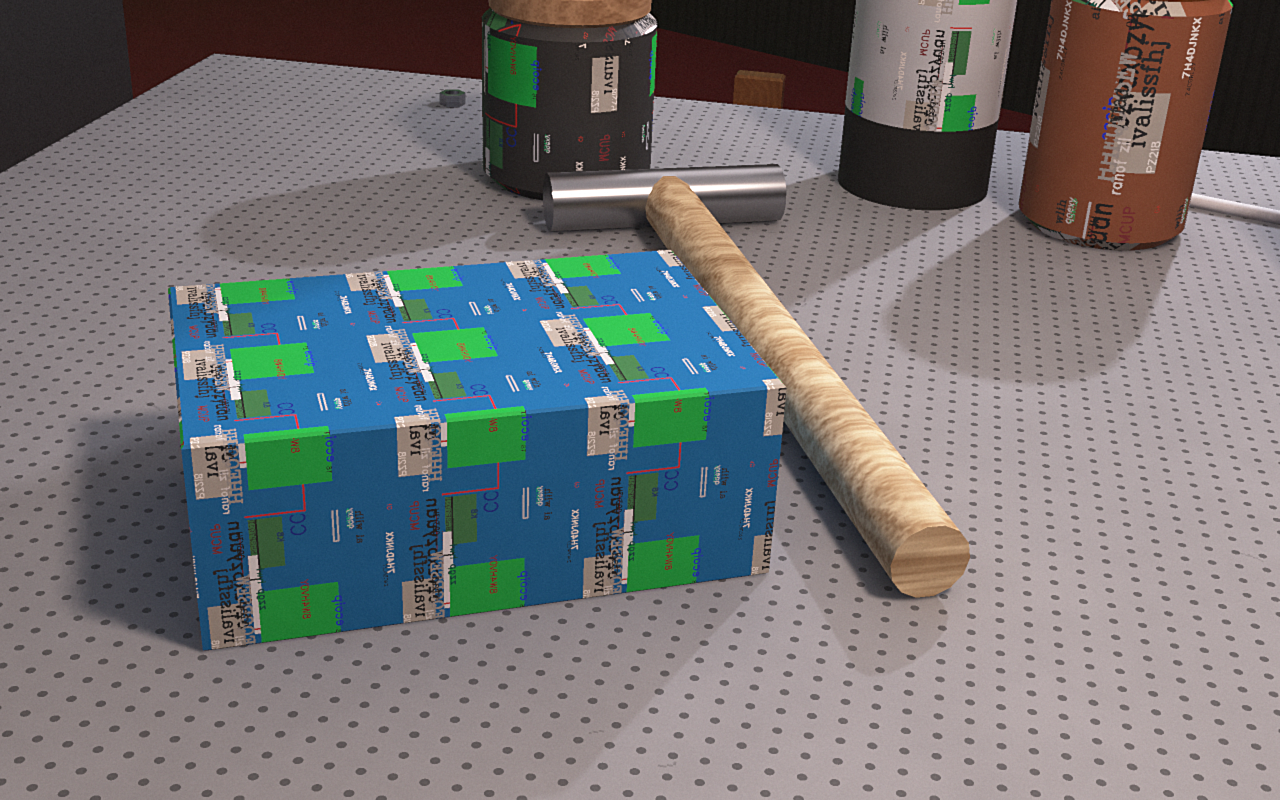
the box at [466, 442] to the spot at pixel [924, 581] straight line (centimetres) = 14.2
the spot at pixel [357, 671] range from camera (centimetres) = 41.5
depth to the box at [466, 442] (centimetres) = 41.3
camera-to-hammer at [813, 387] distance (centimetres) = 52.3
range to the nut at [452, 98] (centimetres) = 87.3
